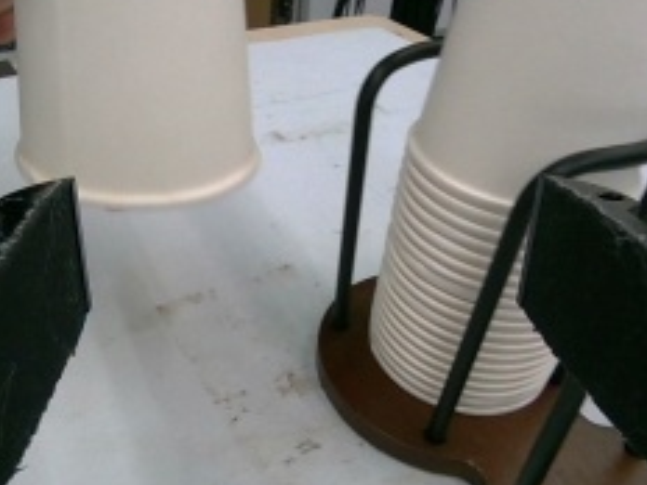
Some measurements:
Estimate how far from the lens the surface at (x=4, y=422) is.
7.5 centimeters.
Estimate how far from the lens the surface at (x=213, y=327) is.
27.4 centimeters.
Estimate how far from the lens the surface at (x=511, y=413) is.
23.9 centimeters.
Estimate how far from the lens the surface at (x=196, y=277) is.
30.1 centimeters.
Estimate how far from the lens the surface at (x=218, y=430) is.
22.9 centimeters.
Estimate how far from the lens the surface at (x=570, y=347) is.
10.4 centimeters.
